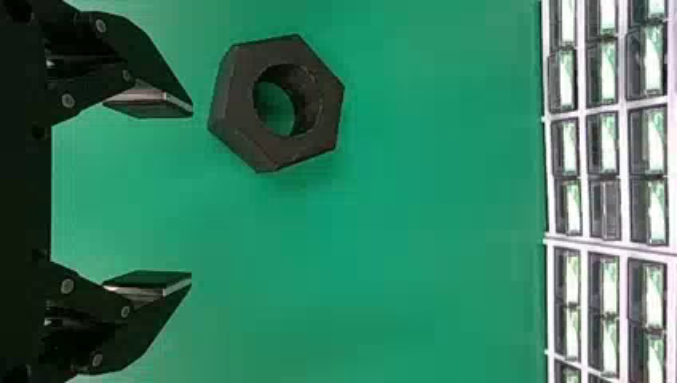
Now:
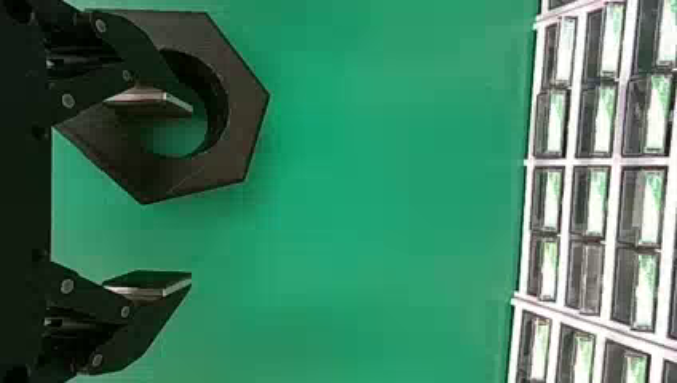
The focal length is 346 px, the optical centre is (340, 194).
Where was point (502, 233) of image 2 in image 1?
[528, 182]
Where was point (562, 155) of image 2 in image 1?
[575, 107]
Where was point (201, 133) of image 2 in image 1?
[292, 121]
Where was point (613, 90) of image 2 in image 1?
[614, 44]
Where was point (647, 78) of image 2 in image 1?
[641, 31]
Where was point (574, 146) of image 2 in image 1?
[584, 97]
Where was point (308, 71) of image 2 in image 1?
[359, 65]
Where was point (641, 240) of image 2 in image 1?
[649, 169]
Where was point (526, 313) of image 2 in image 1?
[557, 249]
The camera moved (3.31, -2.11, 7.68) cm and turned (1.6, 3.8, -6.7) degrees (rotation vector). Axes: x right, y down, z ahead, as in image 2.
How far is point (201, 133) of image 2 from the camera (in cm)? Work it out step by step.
Same point in image 1: (292, 121)
Lens distortion: small
Corrected for the turn = (292, 121) rotated by (-1.6, -3.8, 6.7) degrees = (277, 124)
Shift in x = 277 - 201 = 76 px
Pixels from centre = 277 - 340 = -63 px
Depth = (focal length * move right - pixels from centre * move ahead) / shift = (346 * 3.31 - (-63) * 7.68) / 76 = (1145.26 - (-483.84)) / 76 = 1629.1 / 76 = 21.4 cm
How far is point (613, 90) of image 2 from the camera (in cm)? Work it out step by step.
Same point in image 1: (614, 44)
Lens distortion: small
Corrected for the turn = (614, 44) rotated by (-1.6, -3.8, 6.7) degrees = (590, 92)
Shift in x = 590 - 613 = -23 px
Pixels from centre = 590 - 340 = 250 px
Depth = (focal length * move right - pixels from centre * move ahead) / shift = (346 * 3.31 - 250 * 7.68) / (-23) = (1145.26 - 1920) / (-23) = -774.74 / (-23) = 33.7 cm
